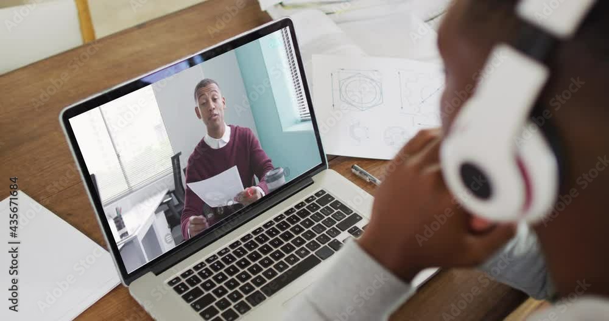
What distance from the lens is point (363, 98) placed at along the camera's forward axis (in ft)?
2.98

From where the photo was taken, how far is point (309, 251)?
70 centimetres

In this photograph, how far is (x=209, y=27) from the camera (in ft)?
3.60

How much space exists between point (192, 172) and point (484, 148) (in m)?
0.48

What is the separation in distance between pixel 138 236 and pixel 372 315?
334 mm

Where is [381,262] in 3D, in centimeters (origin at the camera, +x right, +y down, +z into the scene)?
(6, 8, 44)

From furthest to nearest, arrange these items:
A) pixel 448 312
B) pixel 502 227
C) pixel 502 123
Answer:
pixel 448 312 > pixel 502 227 > pixel 502 123

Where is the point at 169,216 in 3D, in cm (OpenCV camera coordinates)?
(-17, 7, 69)

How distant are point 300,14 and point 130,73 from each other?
0.34m

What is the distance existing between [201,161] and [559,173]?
49 cm

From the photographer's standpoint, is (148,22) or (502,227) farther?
(148,22)

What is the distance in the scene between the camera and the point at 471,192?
1.01ft

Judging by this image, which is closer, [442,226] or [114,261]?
[442,226]

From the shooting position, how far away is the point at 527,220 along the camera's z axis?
295mm

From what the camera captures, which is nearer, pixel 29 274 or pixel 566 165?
pixel 566 165

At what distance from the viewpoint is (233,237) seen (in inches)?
28.5

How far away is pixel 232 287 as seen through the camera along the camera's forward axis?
664 millimetres

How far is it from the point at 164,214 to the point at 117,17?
159 centimetres

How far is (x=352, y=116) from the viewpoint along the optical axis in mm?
893

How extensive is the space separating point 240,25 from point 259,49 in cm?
39

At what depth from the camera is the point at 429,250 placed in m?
0.41

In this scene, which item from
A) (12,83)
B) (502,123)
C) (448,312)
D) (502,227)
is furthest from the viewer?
(12,83)

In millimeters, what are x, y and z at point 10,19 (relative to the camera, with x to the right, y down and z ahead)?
(-610, -292, 1156)
